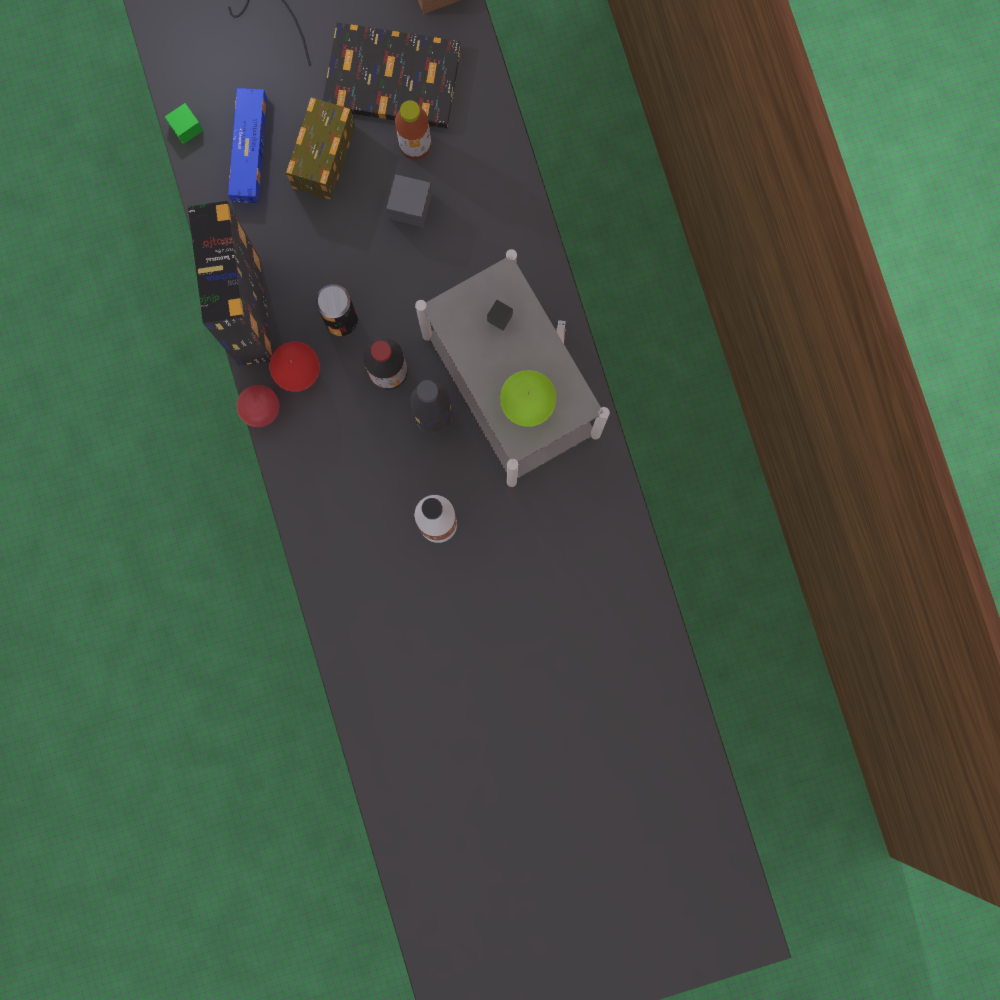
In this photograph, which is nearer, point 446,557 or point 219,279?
point 219,279

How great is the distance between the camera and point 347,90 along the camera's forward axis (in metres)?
2.542

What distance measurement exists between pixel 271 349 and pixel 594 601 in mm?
654

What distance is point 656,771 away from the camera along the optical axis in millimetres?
2441

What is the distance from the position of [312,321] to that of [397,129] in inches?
13.10

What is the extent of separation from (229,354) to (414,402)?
31.2 centimetres

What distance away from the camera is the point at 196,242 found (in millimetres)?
2224

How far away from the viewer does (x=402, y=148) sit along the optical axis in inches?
99.33

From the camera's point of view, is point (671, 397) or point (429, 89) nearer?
point (429, 89)

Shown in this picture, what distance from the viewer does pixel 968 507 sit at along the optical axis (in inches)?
122.64

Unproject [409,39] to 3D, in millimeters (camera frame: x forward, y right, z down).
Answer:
(2552, -147, -750)

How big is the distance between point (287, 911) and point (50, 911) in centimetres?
45.8

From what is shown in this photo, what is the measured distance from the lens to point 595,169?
3194mm

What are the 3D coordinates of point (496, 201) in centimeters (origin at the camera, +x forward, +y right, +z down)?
(254.4, -0.6, -48.5)

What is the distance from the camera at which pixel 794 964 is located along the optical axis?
9.893ft

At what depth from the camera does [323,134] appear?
2.476m

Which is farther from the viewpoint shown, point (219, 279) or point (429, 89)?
point (429, 89)

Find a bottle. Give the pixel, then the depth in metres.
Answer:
(385,363), 2.377 metres
